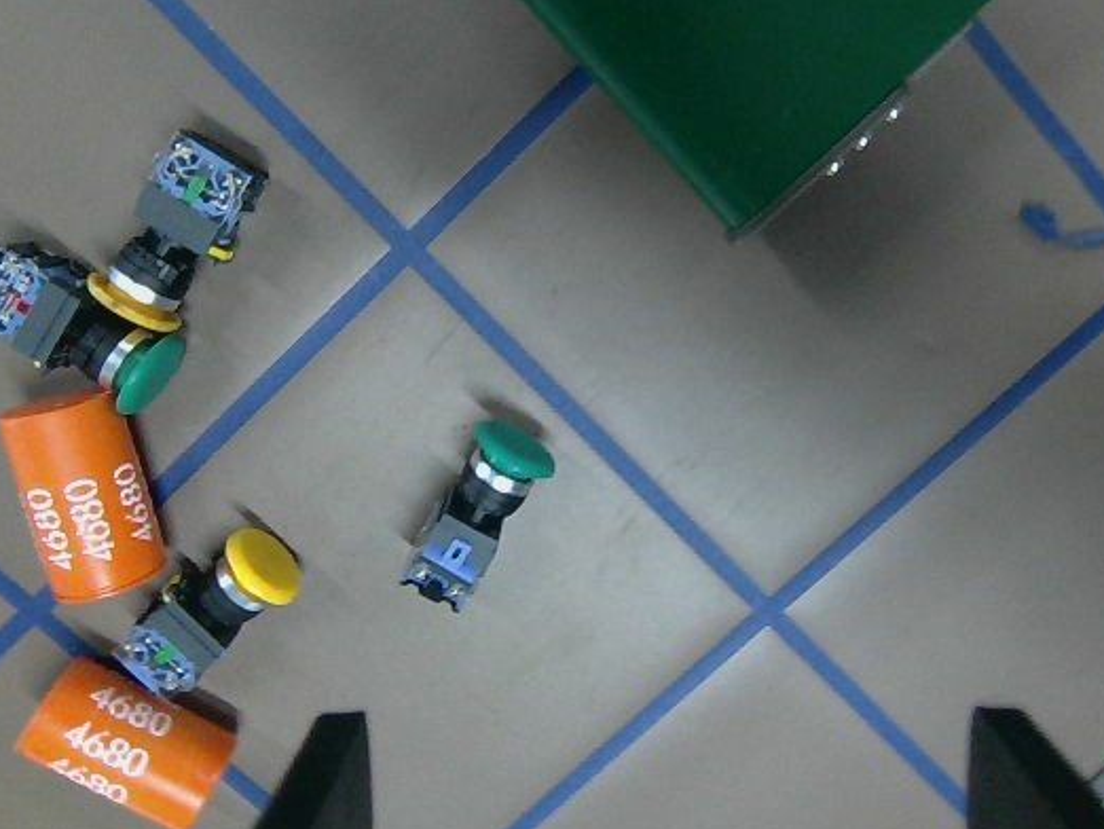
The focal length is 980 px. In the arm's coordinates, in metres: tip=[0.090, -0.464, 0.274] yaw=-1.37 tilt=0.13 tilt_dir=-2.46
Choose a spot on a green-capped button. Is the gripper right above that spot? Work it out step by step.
Green-capped button: pixel (514, 451)
Spot straight below the gripper: (588, 365)
Error right in the picture: about -0.032 m
Error up in the picture: about -0.027 m
Picture right, in the arm's axes = (cos(yaw), sin(yaw)) = (cos(-1.37), sin(-1.37)) = (0.199, -0.980)
Picture up, in the arm's axes = (-sin(yaw), cos(yaw)) = (0.980, 0.199)
Move = error right * picture right + error up * picture up = -0.032 * (0.199, -0.980) + (-0.027) * (0.980, 0.199) = (-0.033, 0.026) m
New position = tip + move = (0.090, -0.464) + (-0.033, 0.026) = (0.057, -0.438) m
Length of the move = sqrt((-0.033)^2 + 0.026^2) = 0.042 m
Lined up (within 0.02 m)? 0.042 >= 0.02, so no
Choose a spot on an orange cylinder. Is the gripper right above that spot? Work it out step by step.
Orange cylinder: pixel (68, 443)
Spot straight below the gripper: (588, 365)
Error right in the picture: about -0.209 m
Error up in the picture: about -0.017 m
Picture right, in the arm's axes = (cos(yaw), sin(yaw)) = (cos(-1.37), sin(-1.37)) = (0.199, -0.980)
Picture up, in the arm's axes = (-sin(yaw), cos(yaw)) = (0.980, 0.199)
Move = error right * picture right + error up * picture up = -0.209 * (0.199, -0.980) + (-0.017) * (0.980, 0.199) = (-0.058, 0.201) m
New position = tip + move = (0.090, -0.464) + (-0.058, 0.201) = (0.032, -0.263) m
Length of the move = sqrt((-0.058)^2 + 0.201^2) = 0.209 m
Lined up (within 0.02 m)? 0.209 >= 0.02, so no
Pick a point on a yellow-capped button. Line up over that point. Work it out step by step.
Yellow-capped button: pixel (261, 563)
Spot straight below the gripper: (588, 365)
Error right in the picture: about -0.142 m
Error up in the picture: about -0.077 m
Picture right, in the arm's axes = (cos(yaw), sin(yaw)) = (cos(-1.37), sin(-1.37)) = (0.199, -0.980)
Picture up, in the arm's axes = (-sin(yaw), cos(yaw)) = (0.980, 0.199)
Move = error right * picture right + error up * picture up = -0.142 * (0.199, -0.980) + (-0.077) * (0.980, 0.199) = (-0.104, 0.124) m
New position = tip + move = (0.090, -0.464) + (-0.104, 0.124) = (-0.014, -0.340) m
Length of the move = sqrt((-0.104)^2 + 0.124^2) = 0.162 m
Lined up before the move (within 0.02 m)? 0.162 >= 0.02, so no
